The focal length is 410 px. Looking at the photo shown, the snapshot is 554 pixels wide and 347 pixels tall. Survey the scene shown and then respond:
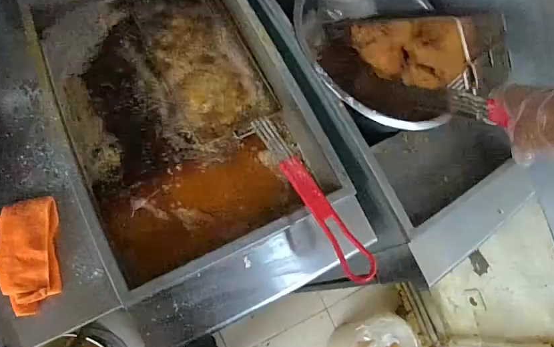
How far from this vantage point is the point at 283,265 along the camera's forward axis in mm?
597

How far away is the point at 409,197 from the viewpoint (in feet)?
2.564

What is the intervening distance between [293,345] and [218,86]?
1.037 meters

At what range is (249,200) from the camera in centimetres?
66.5

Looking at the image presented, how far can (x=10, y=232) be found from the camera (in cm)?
54.1

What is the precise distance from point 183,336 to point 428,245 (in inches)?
16.58

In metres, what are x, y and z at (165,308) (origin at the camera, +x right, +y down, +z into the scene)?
(-0.155, 0.183, 0.532)

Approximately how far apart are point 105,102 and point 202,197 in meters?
0.239

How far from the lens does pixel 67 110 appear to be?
25.03 inches

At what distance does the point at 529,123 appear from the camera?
325 mm

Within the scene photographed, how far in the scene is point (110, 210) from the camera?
0.614 meters

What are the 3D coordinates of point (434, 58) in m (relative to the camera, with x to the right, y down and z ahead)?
(0.266, -0.197, 0.644)

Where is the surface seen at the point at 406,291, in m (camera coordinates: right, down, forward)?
(0.485, 0.435, 1.439)

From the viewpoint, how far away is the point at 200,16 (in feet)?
2.442

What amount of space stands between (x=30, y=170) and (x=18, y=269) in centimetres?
17.6

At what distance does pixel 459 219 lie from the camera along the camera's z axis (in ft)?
2.255

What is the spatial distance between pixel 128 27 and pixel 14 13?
0.247 metres

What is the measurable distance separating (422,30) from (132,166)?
53.2 centimetres
